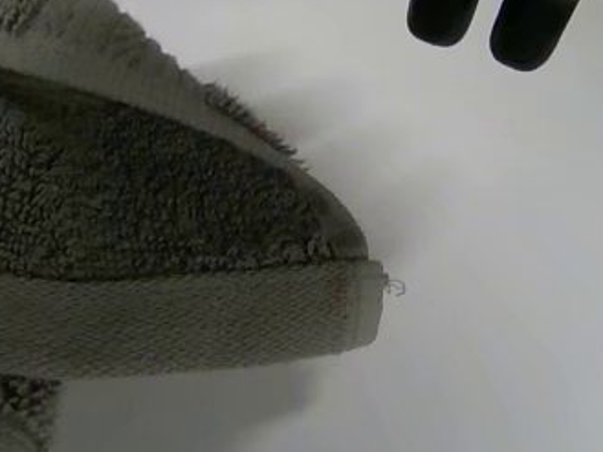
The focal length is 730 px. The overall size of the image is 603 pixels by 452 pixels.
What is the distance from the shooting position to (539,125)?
36.5 cm

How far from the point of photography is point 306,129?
282 mm

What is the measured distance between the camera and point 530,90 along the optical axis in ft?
1.248

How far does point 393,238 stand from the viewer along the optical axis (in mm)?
268

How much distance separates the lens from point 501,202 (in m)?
0.314

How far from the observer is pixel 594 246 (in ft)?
1.087
